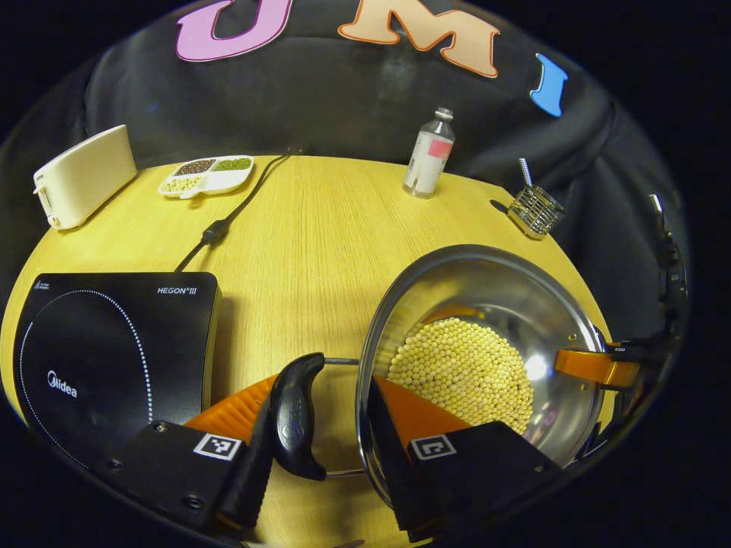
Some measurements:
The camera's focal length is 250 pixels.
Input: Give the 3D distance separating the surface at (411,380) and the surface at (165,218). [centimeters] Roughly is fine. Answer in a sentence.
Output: The segment joining the surface at (411,380) and the surface at (165,218) has a length of 37 centimeters.
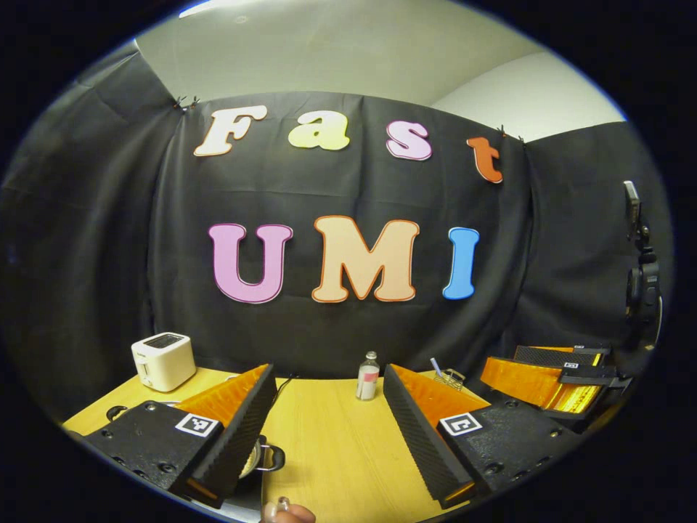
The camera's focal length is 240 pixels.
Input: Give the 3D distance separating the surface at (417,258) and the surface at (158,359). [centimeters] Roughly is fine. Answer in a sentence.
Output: The segment joining the surface at (417,258) and the surface at (158,359) has a length of 87 centimeters.
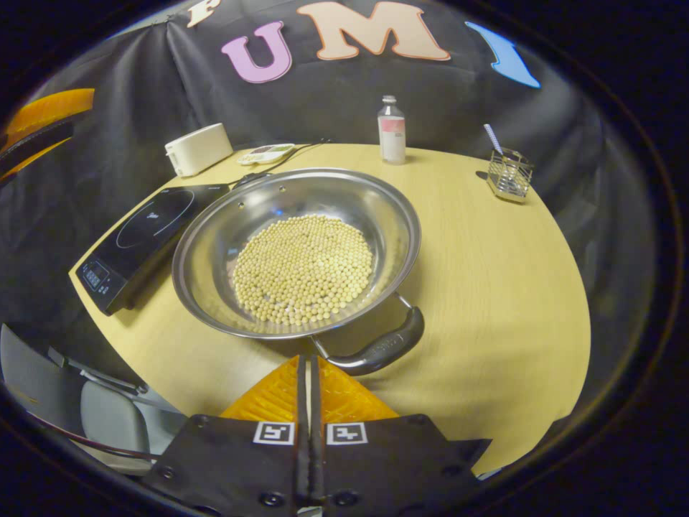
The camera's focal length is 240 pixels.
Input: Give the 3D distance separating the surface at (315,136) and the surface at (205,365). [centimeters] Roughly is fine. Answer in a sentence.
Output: The segment joining the surface at (315,136) and the surface at (205,365) has a length of 76 centimeters.
